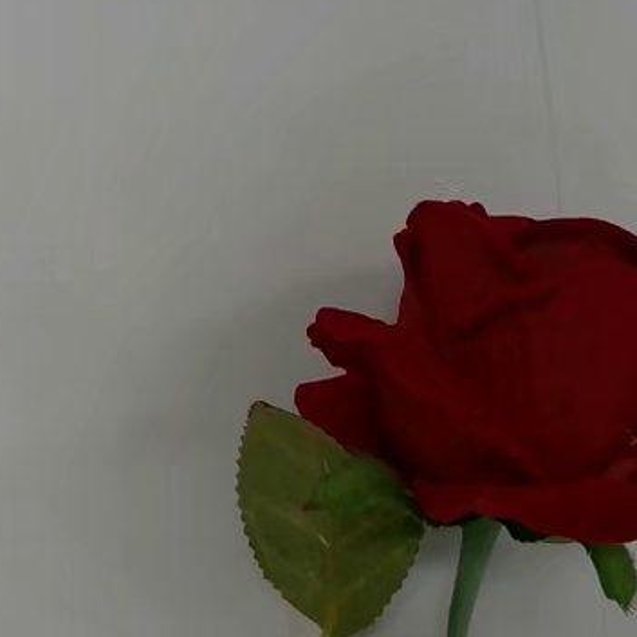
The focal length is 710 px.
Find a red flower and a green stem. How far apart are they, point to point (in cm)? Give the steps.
Red flower: pixel (581, 379), depth ≈ 11.8 cm
Green stem: pixel (477, 544), depth ≈ 17.0 cm
Gap in the image plane ≈ 4.2 cm
Depth gap = 17.0 − 11.8 = 5.2 cm
Total distance = √(gap in the image plane² + depth gap²) = √(4.2² + 5.2²) = 6.7 cm
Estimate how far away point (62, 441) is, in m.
0.168
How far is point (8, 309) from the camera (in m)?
0.167
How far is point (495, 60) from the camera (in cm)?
19.3
